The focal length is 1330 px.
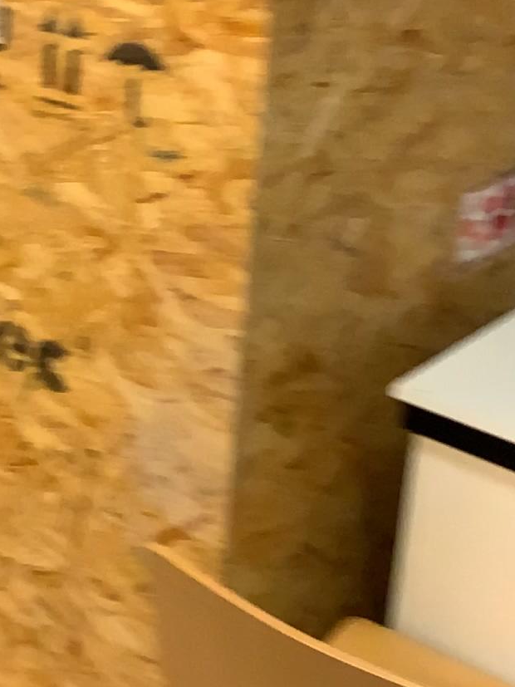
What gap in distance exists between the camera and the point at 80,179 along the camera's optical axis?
1.71 m

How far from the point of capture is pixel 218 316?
1654 millimetres

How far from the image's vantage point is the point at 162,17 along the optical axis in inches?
61.3

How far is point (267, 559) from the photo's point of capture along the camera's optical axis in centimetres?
198

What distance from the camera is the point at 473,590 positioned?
6.07 ft

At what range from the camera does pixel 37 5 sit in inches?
65.5

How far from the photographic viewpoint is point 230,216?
1.60 metres

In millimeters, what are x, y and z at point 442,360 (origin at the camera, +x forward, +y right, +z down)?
(1940, 262, 22)

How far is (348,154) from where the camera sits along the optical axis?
1.82 meters

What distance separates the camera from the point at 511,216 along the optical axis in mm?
2340

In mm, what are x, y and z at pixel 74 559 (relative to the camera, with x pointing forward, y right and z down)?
(1929, -263, 309)
